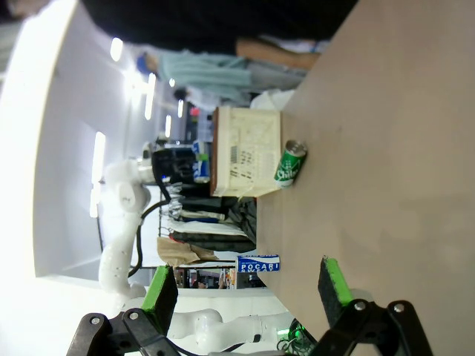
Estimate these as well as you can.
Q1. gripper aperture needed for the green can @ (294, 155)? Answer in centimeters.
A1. 5.4 cm

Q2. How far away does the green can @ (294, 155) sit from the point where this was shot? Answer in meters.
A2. 0.609 m

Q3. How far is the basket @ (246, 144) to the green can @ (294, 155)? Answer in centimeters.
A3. 23.2 cm

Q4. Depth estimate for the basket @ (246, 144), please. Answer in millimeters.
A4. 811 mm

